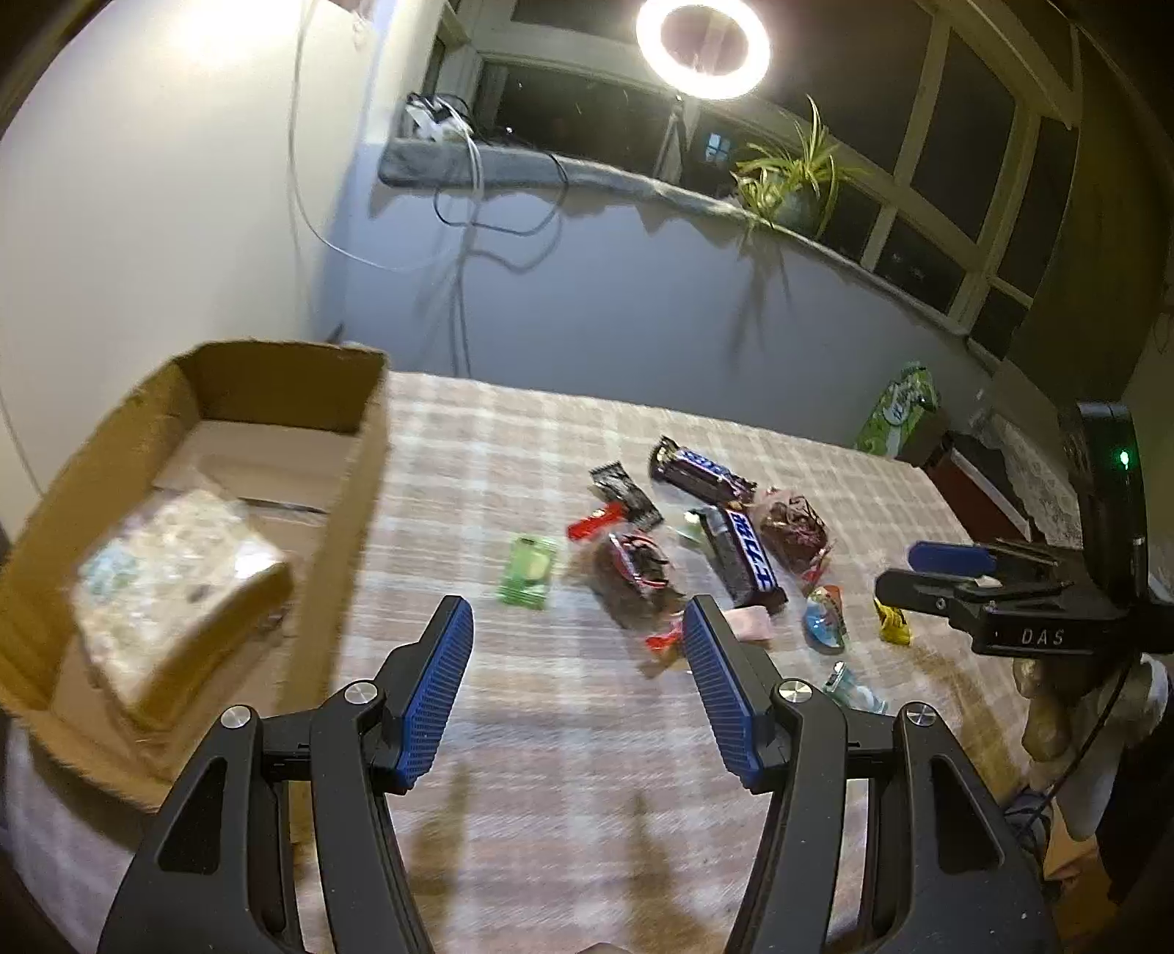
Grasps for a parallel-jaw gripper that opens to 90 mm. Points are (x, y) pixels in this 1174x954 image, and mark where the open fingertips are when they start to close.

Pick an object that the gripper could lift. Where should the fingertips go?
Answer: [[787, 617], [848, 621]]

